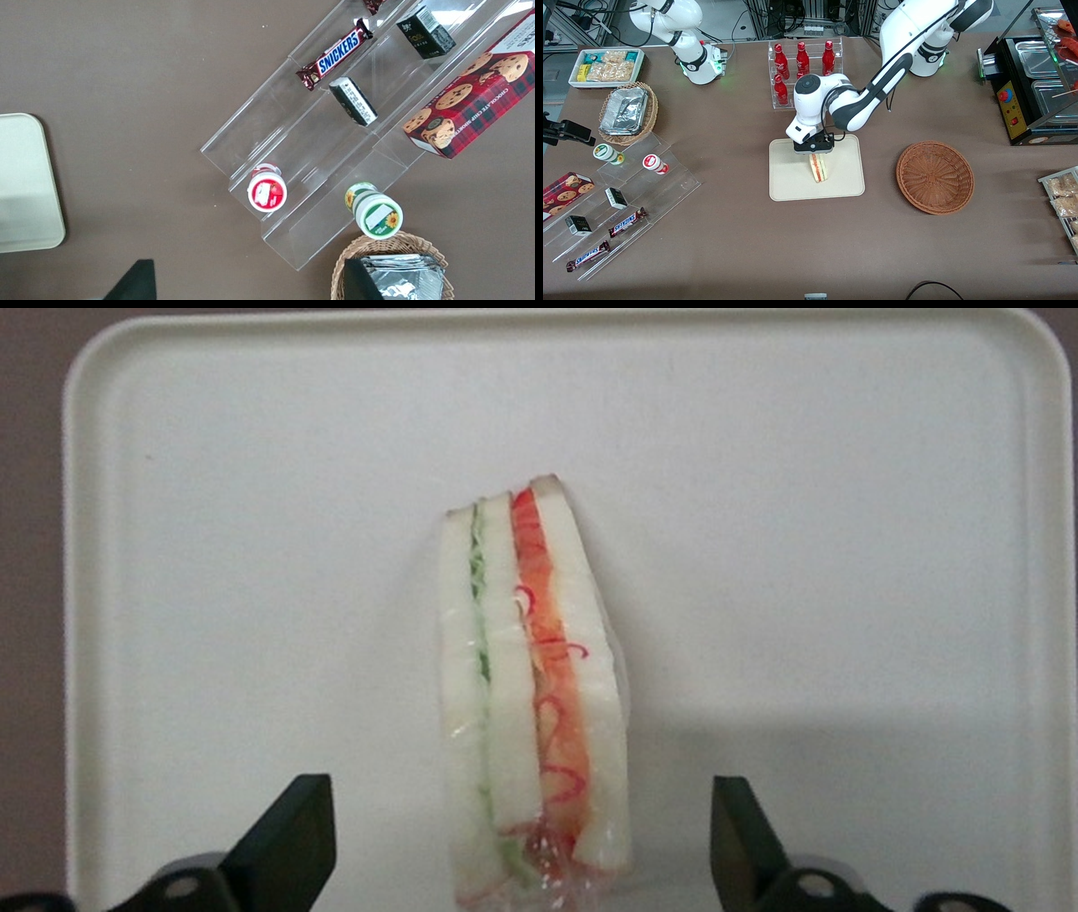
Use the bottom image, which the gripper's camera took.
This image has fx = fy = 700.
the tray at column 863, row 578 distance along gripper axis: 10.8 centimeters
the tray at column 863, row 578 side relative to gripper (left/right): right
